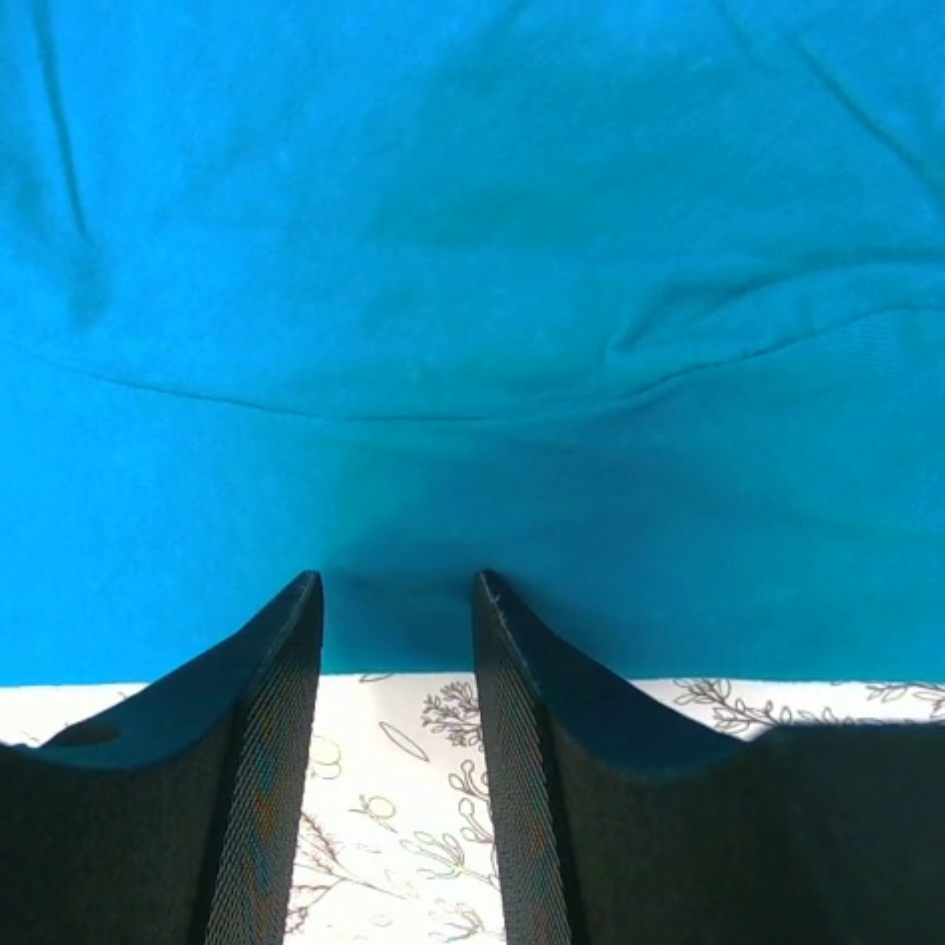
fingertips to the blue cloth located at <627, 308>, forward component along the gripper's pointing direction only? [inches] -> 0.6 inches.
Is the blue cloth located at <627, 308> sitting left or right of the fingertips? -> Right.
